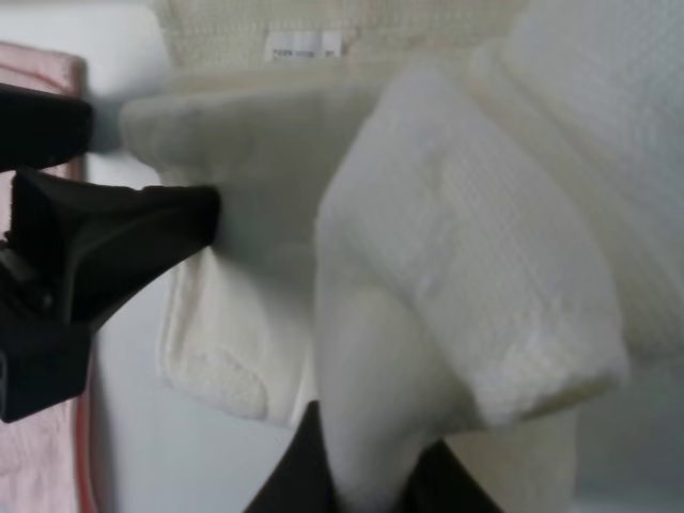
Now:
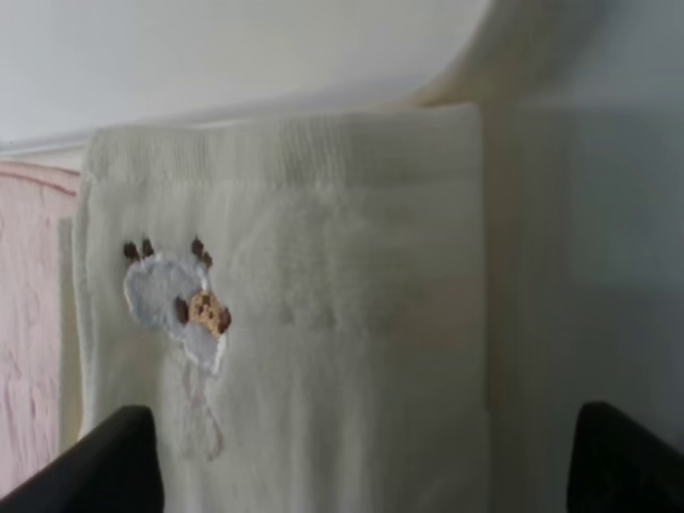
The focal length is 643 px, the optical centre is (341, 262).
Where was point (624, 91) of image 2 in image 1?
out of view
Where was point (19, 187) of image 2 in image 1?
out of view
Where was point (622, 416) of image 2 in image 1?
on the gripper
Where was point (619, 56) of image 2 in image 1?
out of view
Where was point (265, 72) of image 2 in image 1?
out of view
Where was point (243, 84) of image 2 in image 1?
out of view
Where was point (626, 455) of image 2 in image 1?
on the gripper
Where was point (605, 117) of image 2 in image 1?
out of view
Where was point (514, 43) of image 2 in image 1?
out of view
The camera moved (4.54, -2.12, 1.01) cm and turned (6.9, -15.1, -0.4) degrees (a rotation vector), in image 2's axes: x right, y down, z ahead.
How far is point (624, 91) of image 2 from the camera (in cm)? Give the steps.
Same point in image 1: out of view, so can't triangulate
Depth by eye ≈ 12.0 cm
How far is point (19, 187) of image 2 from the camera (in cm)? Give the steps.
Same point in image 1: out of view, so can't triangulate
Depth by eye ≈ 35.2 cm
